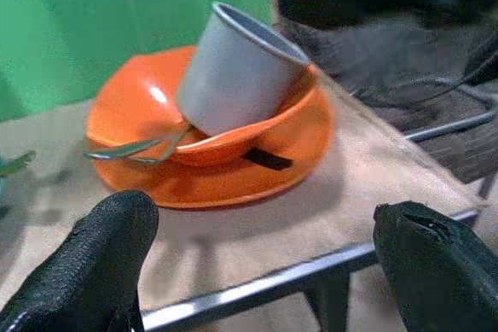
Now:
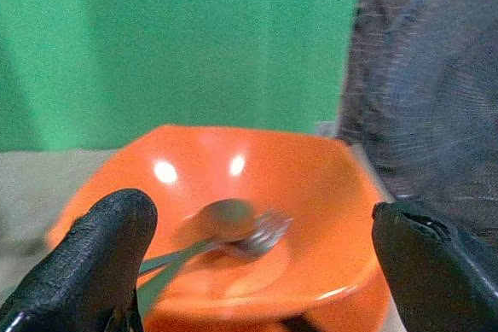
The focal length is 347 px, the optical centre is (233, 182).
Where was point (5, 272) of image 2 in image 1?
[48, 197]
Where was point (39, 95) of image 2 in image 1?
[8, 62]
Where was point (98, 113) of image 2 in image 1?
[67, 66]
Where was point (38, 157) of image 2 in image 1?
[26, 120]
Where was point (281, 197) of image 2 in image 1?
hidden
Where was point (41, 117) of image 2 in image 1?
[16, 83]
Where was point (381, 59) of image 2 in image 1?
out of view
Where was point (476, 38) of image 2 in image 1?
out of view
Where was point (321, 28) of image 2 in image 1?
out of view
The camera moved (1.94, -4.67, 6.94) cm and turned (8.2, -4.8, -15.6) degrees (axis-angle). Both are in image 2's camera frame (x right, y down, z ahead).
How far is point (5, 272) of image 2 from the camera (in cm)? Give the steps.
Same point in image 1: (48, 197)
Lens distortion: small
With the camera's turn undone = (48, 197) rotated by (-8.2, 4.8, 15.6) degrees = (79, 200)
Parallax in x = 79 - 5 = 74 px
Pixels from centre = 79 - 233 = -154 px
Depth = (focal length × move right - pixels from centre × move ahead) / parallax = (347 × 1.94 - (-154) × 6.94) / 74 = (673.18 - (-1068.76)) / 74 = 1741.94 / 74 = 23.5 cm
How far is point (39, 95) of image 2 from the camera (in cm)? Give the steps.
Same point in image 1: (8, 62)
Lens distortion: small
With the camera's turn undone = (8, 62) rotated by (-8.2, 4.8, 15.6) degrees = (86, 72)
Parallax in x = 86 - 39 = 47 px
Pixels from centre = 86 - 233 = -147 px
Depth = (focal length × move right - pixels from centre × move ahead) / parallax = (347 × 1.94 - (-147) × 6.94) / 47 = (673.18 - (-1020.18)) / 47 = 1693.36 / 47 = 36.0 cm
